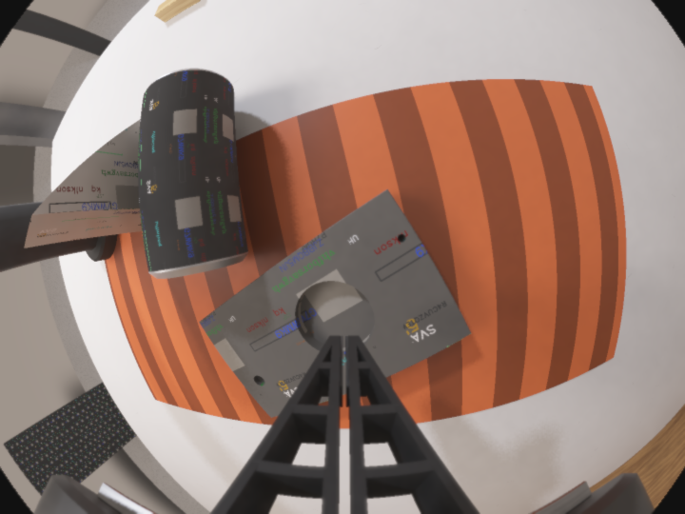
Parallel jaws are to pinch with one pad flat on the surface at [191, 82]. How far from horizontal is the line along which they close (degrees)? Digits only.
43

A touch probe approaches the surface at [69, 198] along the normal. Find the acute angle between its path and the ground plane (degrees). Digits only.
0

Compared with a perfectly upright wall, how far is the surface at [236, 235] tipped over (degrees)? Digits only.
2

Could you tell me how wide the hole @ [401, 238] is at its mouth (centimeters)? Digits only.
0.4

